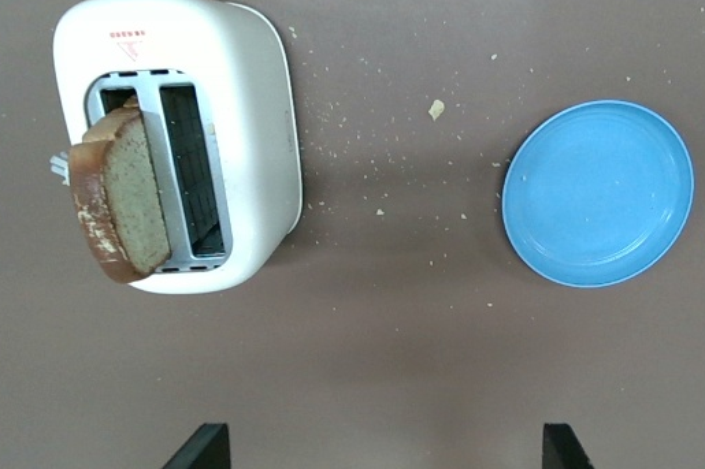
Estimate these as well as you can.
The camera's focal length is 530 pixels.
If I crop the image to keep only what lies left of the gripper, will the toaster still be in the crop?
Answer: Yes.
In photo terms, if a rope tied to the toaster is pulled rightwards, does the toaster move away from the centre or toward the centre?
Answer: Toward the centre.
